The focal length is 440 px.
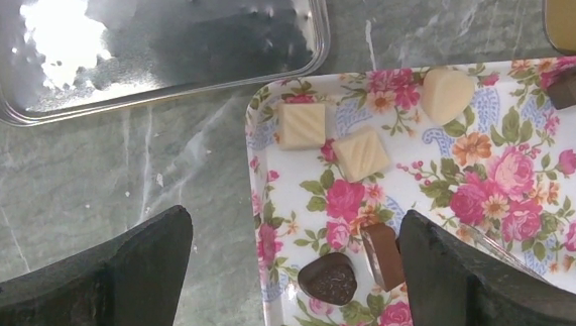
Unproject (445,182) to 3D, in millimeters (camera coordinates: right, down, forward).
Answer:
(97, 12, 264)

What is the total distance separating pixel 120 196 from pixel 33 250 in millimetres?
57

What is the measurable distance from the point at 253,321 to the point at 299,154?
10.5 cm

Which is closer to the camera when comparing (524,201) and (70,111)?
(70,111)

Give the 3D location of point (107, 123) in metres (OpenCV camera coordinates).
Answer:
(-0.102, -0.022, 0.251)

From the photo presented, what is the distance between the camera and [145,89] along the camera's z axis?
25.0cm

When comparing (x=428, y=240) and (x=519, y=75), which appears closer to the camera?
(x=428, y=240)

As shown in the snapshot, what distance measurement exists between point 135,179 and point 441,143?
0.182 m

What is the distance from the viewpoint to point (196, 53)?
25.0 cm

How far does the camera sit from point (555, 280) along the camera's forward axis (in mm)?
274

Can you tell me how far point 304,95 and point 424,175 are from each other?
3.46 inches

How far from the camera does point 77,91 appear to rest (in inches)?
9.71

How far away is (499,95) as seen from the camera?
0.863 feet

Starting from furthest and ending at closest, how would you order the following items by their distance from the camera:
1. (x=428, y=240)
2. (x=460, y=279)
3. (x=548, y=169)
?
1. (x=548, y=169)
2. (x=428, y=240)
3. (x=460, y=279)

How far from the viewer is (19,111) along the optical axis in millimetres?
245

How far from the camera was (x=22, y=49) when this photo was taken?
24.4 cm

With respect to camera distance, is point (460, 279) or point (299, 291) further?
point (299, 291)

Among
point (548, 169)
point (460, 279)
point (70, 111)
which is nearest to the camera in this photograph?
point (460, 279)

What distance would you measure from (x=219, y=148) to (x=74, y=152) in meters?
0.081

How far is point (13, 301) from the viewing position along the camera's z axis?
71 millimetres

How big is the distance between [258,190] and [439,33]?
0.474ft

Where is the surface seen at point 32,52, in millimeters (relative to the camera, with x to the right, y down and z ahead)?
(-139, -60, 244)

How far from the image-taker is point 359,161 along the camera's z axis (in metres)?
0.246
